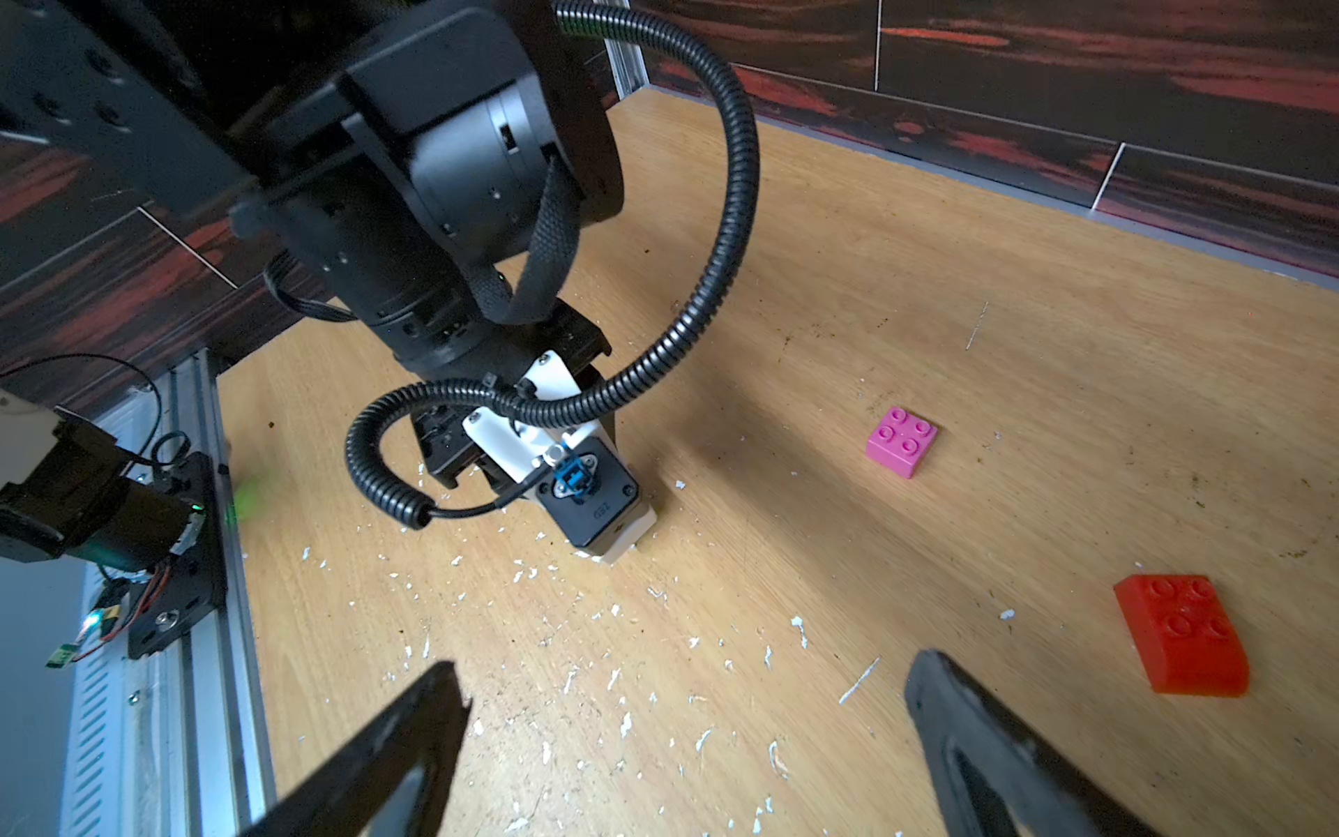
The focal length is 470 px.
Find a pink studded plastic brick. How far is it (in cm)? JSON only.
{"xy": [904, 434], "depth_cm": 30.4}
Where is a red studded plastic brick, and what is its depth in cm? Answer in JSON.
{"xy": [1188, 643], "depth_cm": 21.5}
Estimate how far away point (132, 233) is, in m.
0.536
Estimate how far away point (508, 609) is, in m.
0.324
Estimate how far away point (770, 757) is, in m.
0.245
